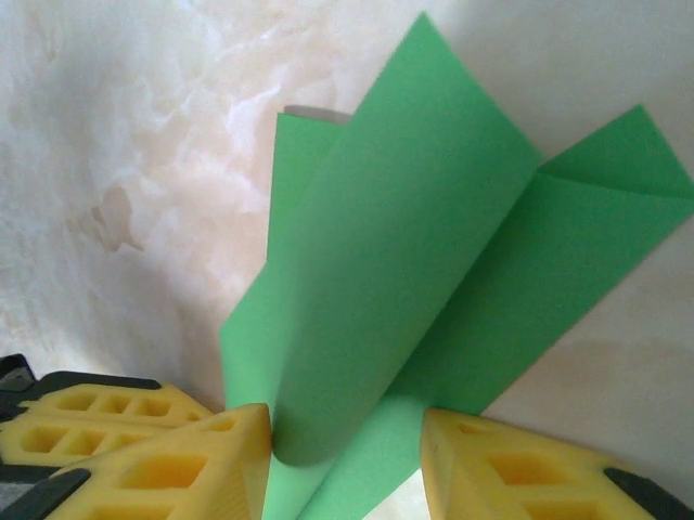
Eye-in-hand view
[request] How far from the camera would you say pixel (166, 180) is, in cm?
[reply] That's 14.0cm.
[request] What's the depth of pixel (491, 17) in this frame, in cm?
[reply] Around 6.7cm.
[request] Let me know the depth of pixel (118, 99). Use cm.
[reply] Roughly 15.0cm from the viewpoint.
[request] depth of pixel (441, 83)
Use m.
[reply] 0.070m or so.
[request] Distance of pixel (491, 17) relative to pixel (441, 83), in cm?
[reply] I get 1.2cm.
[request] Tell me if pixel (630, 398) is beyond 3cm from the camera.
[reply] Yes
